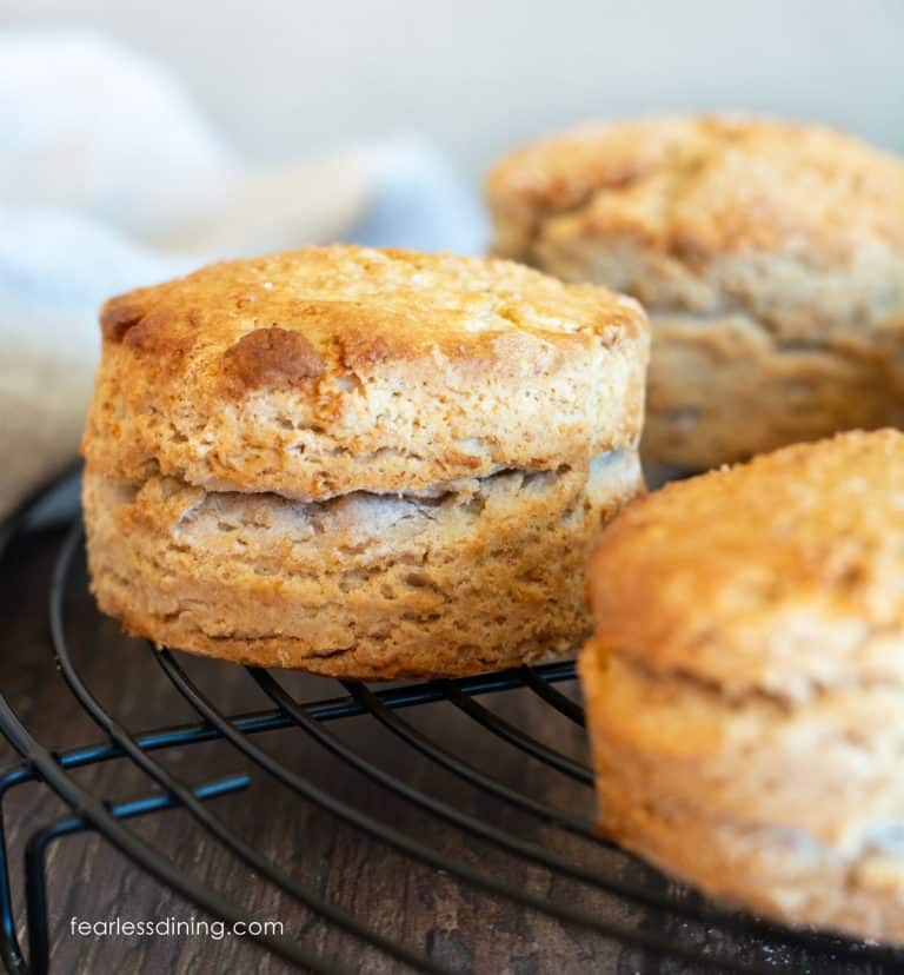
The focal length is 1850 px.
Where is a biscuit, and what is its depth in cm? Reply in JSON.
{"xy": [361, 459], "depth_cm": 20.9}
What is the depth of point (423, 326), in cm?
21.2
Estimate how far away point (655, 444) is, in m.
0.287
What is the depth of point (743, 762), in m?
0.175
